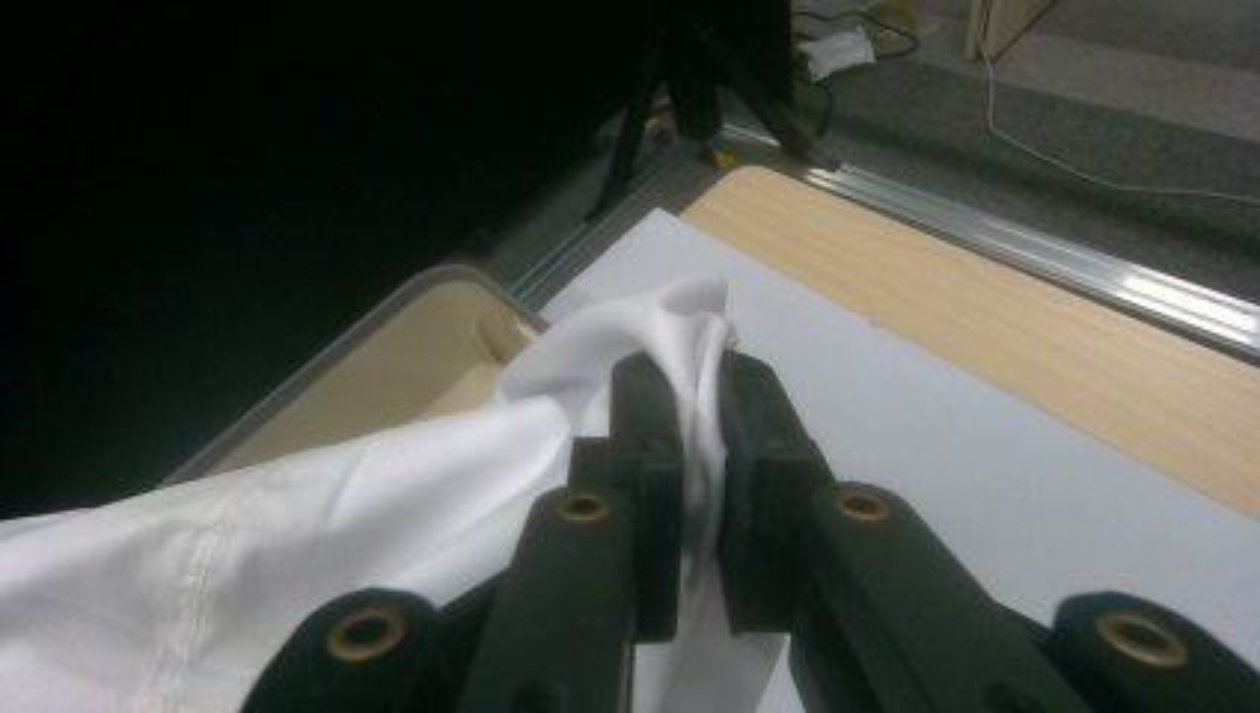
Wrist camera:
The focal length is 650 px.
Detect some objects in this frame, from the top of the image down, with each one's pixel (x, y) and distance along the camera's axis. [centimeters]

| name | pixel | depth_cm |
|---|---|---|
| beige plastic bin | [441, 343] | 43.6 |
| white board | [1044, 512] | 31.6 |

